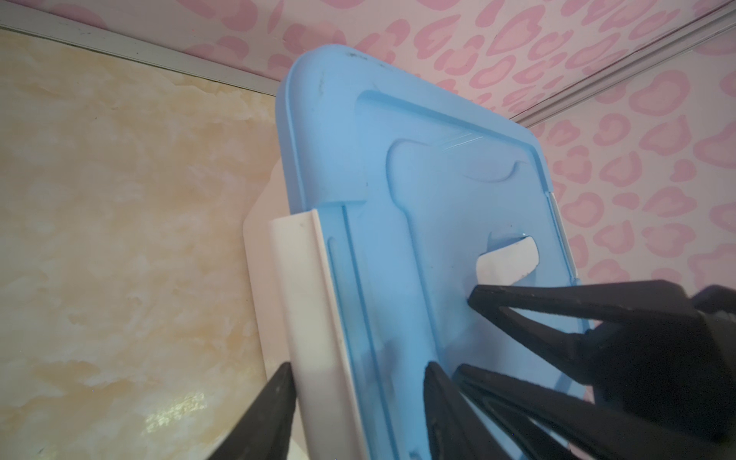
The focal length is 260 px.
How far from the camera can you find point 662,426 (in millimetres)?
110

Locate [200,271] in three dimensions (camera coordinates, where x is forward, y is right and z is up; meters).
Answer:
(0.218, -0.133, -0.033)

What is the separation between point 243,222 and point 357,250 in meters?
0.19

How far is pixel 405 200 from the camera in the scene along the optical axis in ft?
0.41

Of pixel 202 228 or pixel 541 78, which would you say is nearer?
pixel 202 228

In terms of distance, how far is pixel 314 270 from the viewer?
0.09 metres

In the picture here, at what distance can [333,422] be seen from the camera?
0.08 meters

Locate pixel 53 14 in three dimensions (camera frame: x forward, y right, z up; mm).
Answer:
(207, -247, 163)

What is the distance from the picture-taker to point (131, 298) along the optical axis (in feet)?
0.61

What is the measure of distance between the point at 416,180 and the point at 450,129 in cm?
6.3

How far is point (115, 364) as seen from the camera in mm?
174

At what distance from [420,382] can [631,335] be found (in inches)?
3.79

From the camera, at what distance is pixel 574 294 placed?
11.6 cm

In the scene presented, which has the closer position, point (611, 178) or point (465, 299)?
point (465, 299)

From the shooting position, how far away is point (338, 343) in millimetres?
84

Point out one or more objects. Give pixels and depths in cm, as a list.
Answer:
- white latch [301,298]: 8.6 cm
- blue lid [437,179]: 15.0 cm

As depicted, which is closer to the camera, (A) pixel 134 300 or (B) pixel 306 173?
(B) pixel 306 173

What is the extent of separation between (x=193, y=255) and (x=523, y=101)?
668mm
